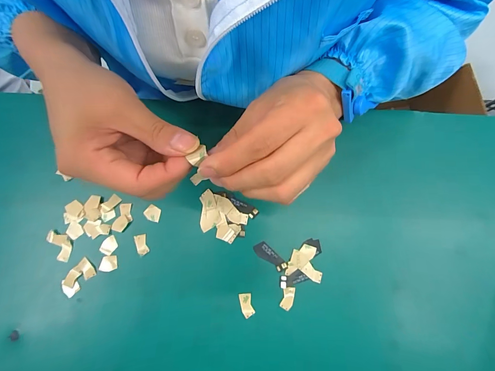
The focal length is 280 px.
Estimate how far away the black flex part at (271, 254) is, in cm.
27.8
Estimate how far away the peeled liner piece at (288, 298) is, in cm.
26.8
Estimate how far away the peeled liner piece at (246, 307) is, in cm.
26.6
